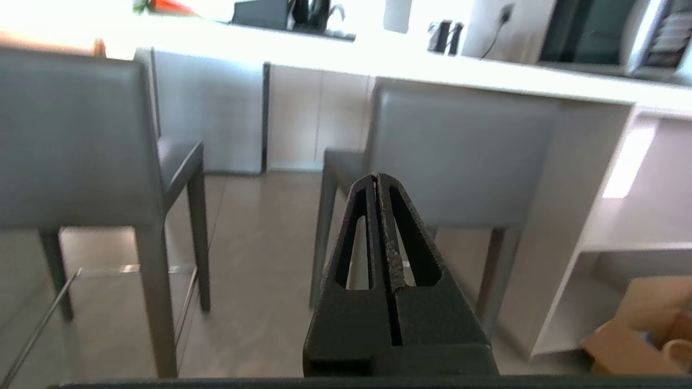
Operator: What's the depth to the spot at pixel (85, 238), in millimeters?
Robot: 1468 mm.
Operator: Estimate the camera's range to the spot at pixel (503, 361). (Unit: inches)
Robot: 43.5 in.
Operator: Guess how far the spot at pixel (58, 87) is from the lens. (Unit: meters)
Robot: 0.467 m.
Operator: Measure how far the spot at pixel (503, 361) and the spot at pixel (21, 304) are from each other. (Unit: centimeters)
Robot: 153.6 cm.
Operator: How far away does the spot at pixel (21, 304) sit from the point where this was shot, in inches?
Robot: 43.2 in.
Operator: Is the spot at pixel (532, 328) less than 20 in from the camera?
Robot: No.
